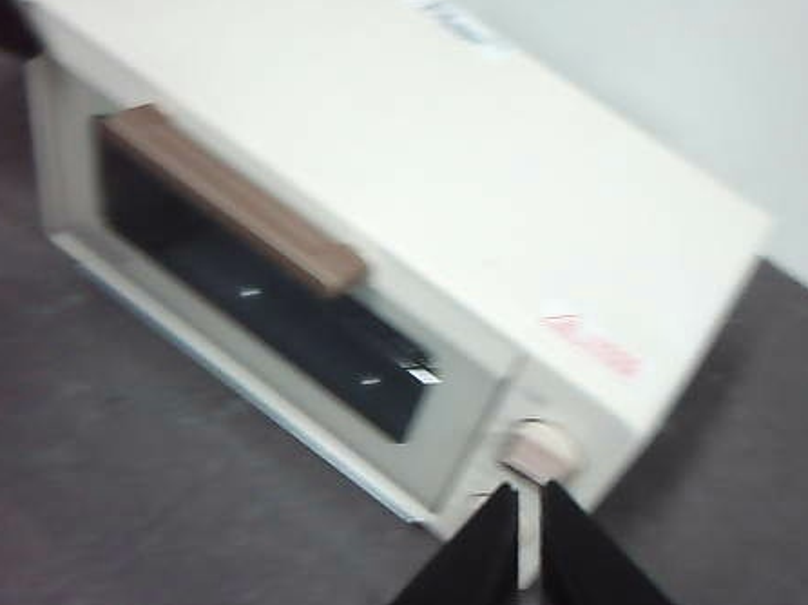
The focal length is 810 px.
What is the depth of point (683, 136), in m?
0.797
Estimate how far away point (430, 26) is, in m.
0.489
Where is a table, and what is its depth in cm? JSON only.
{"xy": [115, 551], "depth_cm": 43.5}
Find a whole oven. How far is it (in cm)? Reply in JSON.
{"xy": [386, 187], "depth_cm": 38.5}
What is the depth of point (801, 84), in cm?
71.5
